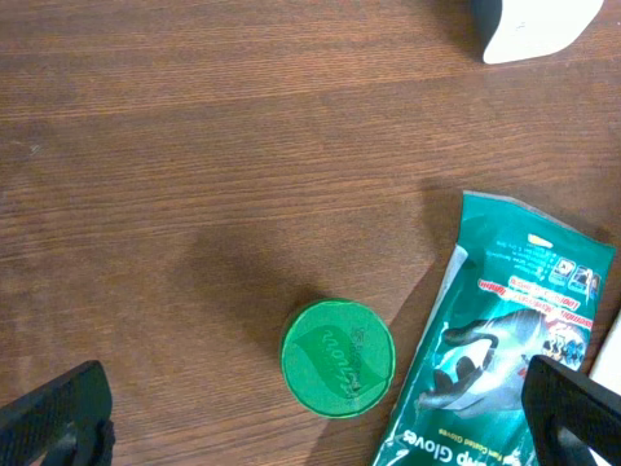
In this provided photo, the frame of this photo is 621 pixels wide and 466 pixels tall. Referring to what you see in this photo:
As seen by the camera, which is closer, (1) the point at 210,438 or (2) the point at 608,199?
(1) the point at 210,438

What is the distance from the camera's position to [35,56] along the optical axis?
34.1 cm

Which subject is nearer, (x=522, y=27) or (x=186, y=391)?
(x=186, y=391)

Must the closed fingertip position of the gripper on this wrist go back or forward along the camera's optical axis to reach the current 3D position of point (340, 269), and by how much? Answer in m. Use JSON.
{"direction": "forward", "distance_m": 0.235}

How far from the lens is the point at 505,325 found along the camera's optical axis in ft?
1.009

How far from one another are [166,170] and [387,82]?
0.200 metres

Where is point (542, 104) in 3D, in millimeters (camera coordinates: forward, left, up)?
(372, -209, 116)

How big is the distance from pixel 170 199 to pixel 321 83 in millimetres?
158

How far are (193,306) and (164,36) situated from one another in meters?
0.225

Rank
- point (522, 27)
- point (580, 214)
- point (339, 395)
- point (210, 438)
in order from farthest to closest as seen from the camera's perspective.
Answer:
point (580, 214), point (522, 27), point (210, 438), point (339, 395)

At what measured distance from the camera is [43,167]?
0.325 meters

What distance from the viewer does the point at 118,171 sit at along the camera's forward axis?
1.081 feet

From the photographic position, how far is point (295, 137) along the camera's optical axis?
34.7 centimetres

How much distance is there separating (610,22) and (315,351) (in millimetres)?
420

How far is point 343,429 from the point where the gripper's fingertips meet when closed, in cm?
24.4

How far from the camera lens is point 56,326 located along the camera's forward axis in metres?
0.306

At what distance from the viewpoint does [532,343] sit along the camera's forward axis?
0.310 m

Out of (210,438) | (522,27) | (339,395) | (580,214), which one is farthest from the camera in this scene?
(580,214)

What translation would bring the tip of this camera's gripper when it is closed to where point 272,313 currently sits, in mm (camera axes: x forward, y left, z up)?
(225, 30, -28)

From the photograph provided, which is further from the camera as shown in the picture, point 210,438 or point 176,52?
point 176,52

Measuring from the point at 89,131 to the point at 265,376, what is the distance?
0.770 ft

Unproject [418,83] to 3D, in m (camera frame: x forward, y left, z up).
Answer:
(0.364, -0.094, 0.131)

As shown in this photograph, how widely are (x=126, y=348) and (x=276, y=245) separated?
0.436 feet

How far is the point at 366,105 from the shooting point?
0.357m

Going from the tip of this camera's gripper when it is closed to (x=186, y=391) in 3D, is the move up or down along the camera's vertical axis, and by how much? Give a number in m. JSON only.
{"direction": "down", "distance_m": 0.081}

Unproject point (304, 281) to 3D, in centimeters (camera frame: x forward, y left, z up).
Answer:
(32.7, 0.4, -3.8)

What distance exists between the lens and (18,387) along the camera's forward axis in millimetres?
297
